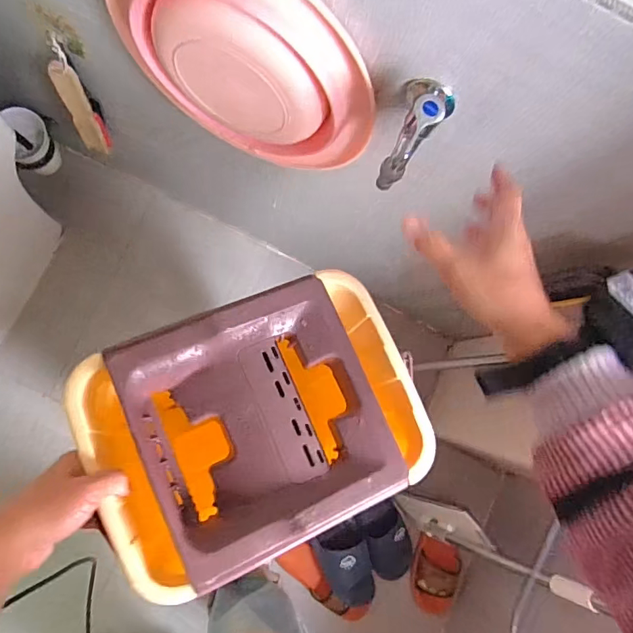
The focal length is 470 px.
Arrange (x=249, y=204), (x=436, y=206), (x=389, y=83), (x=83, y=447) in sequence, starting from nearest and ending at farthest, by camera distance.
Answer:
(x=83, y=447) → (x=389, y=83) → (x=436, y=206) → (x=249, y=204)

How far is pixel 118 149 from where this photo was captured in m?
1.024

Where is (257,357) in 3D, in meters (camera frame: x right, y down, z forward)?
(-0.055, 0.039, 0.438)

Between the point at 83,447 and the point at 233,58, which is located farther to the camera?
the point at 233,58

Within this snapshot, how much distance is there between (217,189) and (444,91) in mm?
635

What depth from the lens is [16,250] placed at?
3.002ft

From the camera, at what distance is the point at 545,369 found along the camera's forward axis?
302 millimetres

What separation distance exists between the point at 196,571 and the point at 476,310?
1.000ft

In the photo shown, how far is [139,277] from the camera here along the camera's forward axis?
3.605 feet

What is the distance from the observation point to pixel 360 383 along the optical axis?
1.460 feet

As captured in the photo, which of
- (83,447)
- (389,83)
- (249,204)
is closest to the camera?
(83,447)

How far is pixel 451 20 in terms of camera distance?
37.8cm

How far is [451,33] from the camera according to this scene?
1.272 feet

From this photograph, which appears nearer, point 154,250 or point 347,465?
point 347,465

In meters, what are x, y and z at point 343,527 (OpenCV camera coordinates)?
(0.059, 0.472, 1.034)

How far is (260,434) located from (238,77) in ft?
1.171

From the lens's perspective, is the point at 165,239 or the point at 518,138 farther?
the point at 165,239

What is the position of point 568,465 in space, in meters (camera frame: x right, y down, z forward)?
(0.151, 0.090, 0.285)

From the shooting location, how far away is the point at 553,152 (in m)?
0.466

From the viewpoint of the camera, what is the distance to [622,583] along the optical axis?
0.261 metres

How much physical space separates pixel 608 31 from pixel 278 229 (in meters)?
0.737

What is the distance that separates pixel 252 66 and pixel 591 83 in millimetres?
292

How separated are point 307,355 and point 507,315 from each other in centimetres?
19.1
